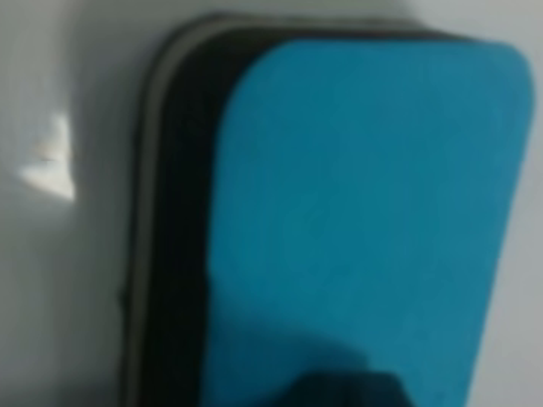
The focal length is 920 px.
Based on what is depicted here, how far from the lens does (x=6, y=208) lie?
117 millimetres

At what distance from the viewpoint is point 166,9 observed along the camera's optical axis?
4.79 inches

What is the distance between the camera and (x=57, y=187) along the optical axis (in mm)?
120

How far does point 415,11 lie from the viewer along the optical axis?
145 millimetres

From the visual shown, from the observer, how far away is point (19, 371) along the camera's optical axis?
4.86 inches

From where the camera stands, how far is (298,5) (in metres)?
0.133

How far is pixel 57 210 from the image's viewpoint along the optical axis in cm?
12.1

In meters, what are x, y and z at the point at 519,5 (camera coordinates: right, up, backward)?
(0.042, 0.033, -0.157)

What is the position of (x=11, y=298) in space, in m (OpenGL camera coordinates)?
(-0.034, -0.012, -0.120)

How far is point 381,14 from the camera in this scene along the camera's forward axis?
0.462 feet

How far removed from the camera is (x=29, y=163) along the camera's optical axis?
11.7 cm
